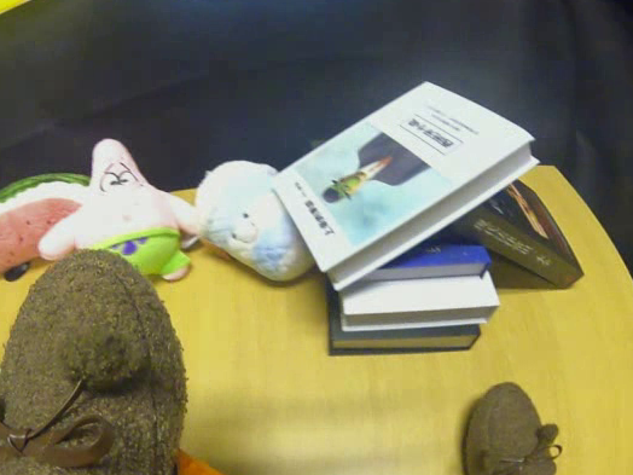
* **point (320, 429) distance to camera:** 361 mm
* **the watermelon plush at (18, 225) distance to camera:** 473 mm
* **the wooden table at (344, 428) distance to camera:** 362 mm
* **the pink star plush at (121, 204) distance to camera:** 463 mm
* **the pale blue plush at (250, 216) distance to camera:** 464 mm
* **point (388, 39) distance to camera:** 613 mm
